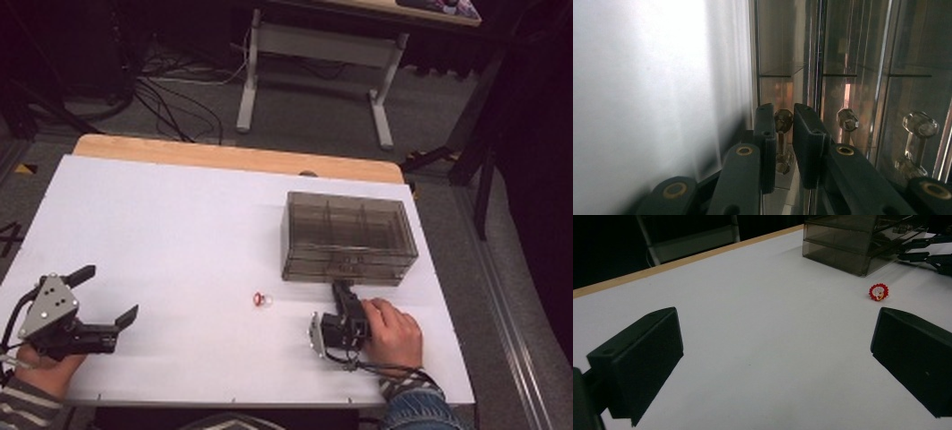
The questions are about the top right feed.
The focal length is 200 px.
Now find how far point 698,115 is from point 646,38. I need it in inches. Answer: 1.1 in
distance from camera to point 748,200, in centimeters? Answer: 4.5 cm
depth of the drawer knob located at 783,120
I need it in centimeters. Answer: 9.4 cm
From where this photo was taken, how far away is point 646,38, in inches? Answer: 1.7 in
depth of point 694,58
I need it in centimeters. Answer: 6.2 cm
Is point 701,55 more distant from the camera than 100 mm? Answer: no
